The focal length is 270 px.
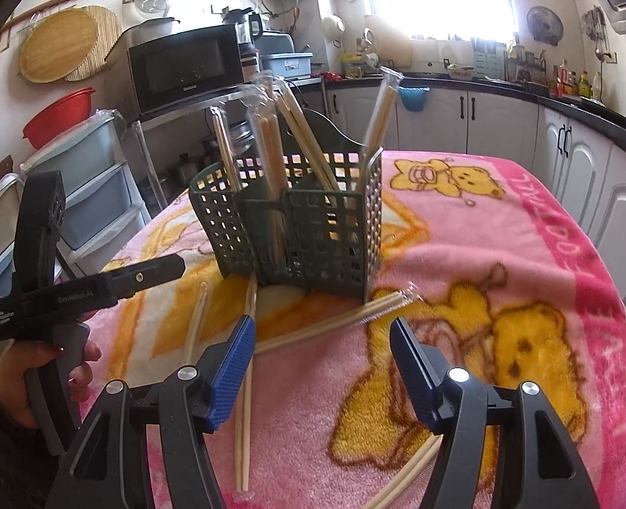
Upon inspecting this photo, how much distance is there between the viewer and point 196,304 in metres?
0.268

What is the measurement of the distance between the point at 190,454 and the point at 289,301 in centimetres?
20.8

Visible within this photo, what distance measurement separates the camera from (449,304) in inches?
8.41

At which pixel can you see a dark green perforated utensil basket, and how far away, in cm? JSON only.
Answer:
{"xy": [299, 227], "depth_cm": 21.4}

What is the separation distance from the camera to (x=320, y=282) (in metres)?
0.246

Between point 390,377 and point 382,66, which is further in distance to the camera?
point 382,66

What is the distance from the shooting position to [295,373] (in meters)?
0.190

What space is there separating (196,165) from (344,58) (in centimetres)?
144.2

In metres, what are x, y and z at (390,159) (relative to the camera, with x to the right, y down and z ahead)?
(0.164, -0.202, 0.523)

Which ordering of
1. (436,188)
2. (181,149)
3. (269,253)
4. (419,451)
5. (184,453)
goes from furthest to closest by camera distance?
(181,149), (436,188), (269,253), (419,451), (184,453)

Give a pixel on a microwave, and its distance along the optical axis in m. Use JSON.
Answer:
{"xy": [184, 68], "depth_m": 0.642}

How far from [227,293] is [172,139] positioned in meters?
1.161

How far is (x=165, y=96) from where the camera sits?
0.650 m

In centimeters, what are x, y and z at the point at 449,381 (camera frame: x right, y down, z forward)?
(4.3, 4.0, 6.9)

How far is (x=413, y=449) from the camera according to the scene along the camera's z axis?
4.98 inches

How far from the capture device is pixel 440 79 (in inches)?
41.16

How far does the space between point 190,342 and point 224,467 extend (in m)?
0.126

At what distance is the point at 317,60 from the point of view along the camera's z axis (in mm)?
1515

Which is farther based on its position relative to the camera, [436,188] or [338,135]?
[436,188]
